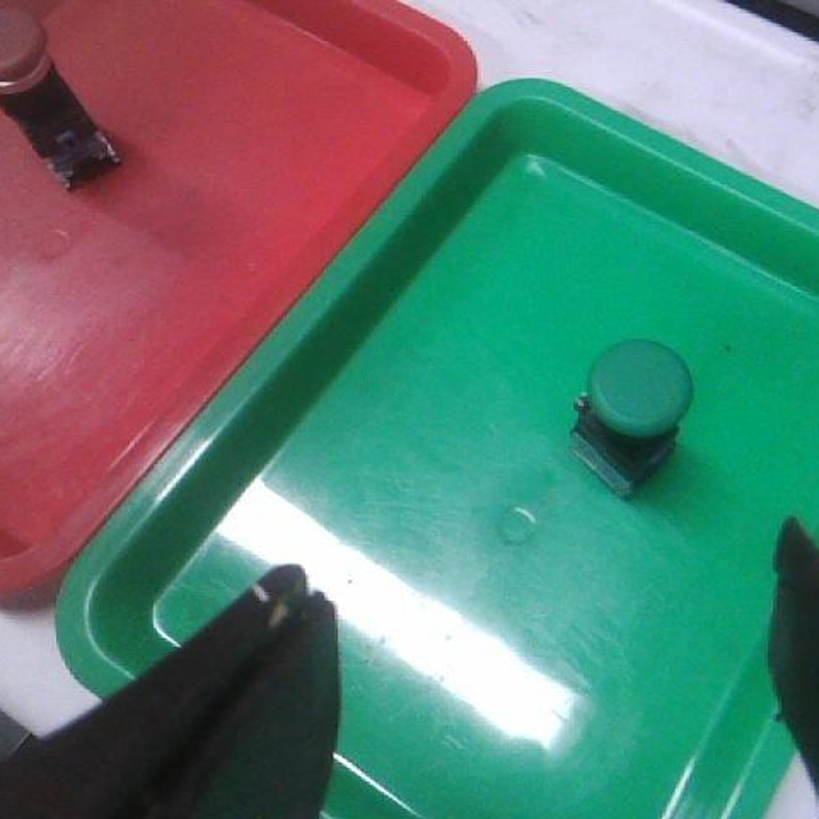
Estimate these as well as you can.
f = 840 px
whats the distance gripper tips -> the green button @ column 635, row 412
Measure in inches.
Roughly 7.1in
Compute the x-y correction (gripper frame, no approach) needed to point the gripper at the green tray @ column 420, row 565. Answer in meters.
0.050m left / 0.117m down
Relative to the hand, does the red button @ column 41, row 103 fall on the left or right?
Left
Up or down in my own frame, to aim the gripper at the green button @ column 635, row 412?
Down
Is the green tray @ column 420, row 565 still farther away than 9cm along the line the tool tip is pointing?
Yep
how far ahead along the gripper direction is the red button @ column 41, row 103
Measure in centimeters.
Roughly 29.1cm
